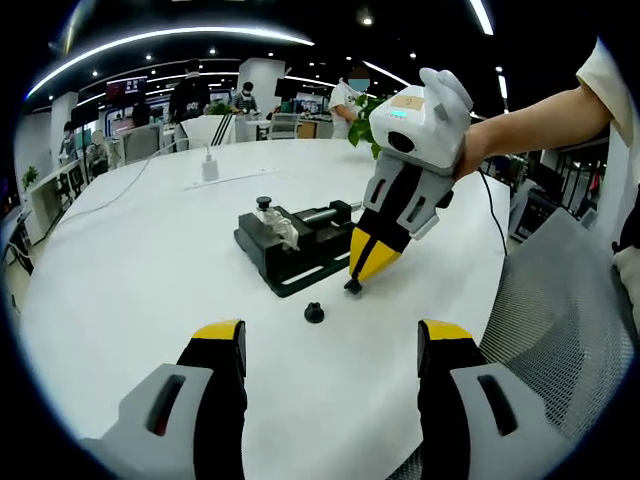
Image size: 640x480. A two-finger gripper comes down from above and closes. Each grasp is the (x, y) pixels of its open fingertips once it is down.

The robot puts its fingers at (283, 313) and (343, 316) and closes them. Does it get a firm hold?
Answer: No

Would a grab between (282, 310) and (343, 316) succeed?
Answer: No

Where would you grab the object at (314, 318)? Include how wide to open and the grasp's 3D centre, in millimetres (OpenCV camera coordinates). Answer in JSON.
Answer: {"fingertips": [[286, 324], [337, 305]], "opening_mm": 53, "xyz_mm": [-13, 75, 183]}

